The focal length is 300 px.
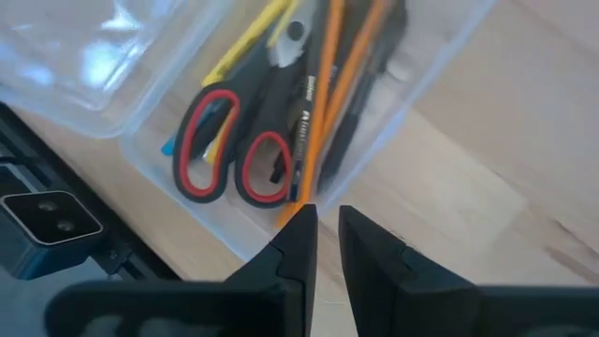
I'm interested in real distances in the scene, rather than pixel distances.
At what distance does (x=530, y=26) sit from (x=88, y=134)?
309 mm

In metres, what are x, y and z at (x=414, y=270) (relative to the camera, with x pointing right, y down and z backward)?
(0.023, 0.020, -0.060)

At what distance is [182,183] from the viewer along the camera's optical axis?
181 millimetres

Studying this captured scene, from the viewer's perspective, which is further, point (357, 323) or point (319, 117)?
point (319, 117)

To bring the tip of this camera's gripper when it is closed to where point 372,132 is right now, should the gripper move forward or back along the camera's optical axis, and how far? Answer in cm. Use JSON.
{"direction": "forward", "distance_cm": 8.6}

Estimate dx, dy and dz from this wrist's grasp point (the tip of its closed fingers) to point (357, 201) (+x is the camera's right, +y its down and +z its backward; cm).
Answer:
(2.7, 0.3, -8.6)

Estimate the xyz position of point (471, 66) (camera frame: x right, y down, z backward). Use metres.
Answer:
(0.109, -0.064, -0.189)

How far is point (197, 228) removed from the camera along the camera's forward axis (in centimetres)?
20.8

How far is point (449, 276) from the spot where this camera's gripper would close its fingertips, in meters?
0.054

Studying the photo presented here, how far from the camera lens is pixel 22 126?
22.9cm

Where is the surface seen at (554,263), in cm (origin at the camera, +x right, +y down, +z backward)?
(15.3, 5.7, -17.9)

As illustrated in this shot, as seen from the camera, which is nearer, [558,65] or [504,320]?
[504,320]

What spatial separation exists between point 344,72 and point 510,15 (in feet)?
0.359

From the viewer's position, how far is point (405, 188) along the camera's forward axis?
19.1 centimetres

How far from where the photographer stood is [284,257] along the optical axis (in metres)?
0.065

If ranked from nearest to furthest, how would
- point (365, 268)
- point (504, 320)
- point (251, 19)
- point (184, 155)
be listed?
point (504, 320) → point (365, 268) → point (184, 155) → point (251, 19)

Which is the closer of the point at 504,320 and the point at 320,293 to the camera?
the point at 504,320

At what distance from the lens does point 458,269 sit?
18.5 cm

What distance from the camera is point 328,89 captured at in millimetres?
191

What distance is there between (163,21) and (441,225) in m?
0.237

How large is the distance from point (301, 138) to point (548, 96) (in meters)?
0.153

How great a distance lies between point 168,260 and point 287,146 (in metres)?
0.118

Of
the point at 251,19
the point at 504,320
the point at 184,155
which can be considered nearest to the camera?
the point at 504,320

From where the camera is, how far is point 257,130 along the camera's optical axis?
18.8 cm

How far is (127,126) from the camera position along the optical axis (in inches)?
8.58

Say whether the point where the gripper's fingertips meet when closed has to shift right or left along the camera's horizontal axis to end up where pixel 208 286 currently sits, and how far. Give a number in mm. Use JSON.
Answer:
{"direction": "left", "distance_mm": 21}

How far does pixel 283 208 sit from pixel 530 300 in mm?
171
